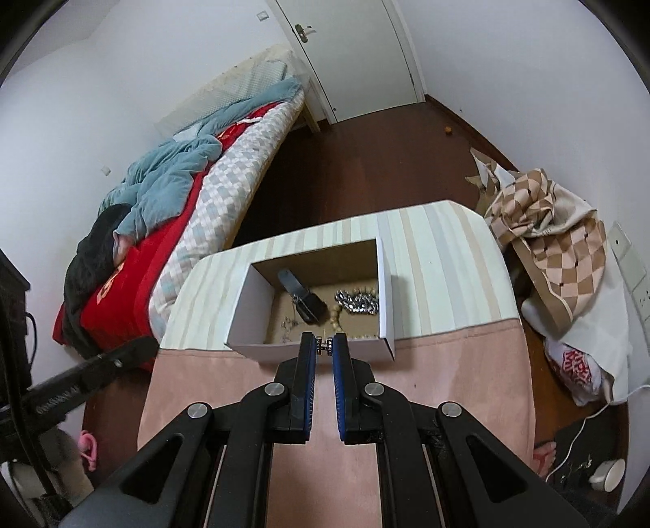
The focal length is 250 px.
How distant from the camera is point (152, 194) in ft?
2.244

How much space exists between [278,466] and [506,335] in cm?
28.7

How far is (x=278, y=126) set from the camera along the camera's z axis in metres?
1.097

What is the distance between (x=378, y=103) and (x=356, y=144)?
719 mm

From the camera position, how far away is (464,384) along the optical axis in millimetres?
204

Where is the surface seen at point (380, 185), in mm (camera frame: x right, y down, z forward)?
(285, -451, 1177)

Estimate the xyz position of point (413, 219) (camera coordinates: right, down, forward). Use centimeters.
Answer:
(13.5, -8.5, 35.3)

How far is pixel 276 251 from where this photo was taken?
43.2 centimetres

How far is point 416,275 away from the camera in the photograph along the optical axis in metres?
0.300

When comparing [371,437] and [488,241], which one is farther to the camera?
[488,241]

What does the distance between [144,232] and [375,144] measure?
1.426 m

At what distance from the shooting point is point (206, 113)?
5.752 ft

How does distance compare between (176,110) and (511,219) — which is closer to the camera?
(511,219)

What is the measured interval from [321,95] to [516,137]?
1685 mm

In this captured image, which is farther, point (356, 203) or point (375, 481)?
point (356, 203)

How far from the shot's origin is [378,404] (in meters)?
0.066

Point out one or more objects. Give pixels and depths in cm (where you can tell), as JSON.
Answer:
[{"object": "checkered cloth", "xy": [544, 228]}, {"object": "pink cloth", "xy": [447, 386], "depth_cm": 21.0}, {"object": "open cardboard box", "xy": [248, 293], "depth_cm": 31.1}, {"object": "bed", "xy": [195, 195], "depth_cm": 70.1}, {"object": "striped cloth", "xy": [431, 260], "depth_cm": 30.3}, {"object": "small silver earring", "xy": [324, 345]}]

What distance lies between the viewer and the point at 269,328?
33.5cm
